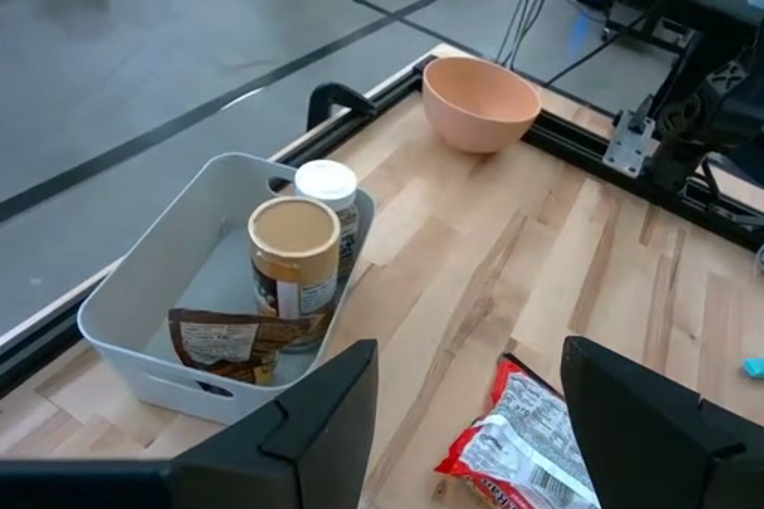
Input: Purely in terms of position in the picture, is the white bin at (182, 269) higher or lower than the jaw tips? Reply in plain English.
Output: The white bin at (182, 269) is higher in the picture.
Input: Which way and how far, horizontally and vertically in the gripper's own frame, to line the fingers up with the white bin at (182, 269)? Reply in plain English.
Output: You'd move 20.3 cm left and 7.0 cm down.
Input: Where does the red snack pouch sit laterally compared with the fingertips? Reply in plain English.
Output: It's 4.9 cm right.
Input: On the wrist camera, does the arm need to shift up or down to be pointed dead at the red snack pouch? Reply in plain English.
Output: Down in the wrist-cam view.
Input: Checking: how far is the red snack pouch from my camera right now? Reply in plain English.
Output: Maybe 32.7 cm.
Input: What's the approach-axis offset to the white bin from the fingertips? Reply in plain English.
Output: About 25.7 cm.
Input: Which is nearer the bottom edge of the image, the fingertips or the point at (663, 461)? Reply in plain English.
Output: The point at (663, 461) is nearer the bottom of the image than the fingertips.
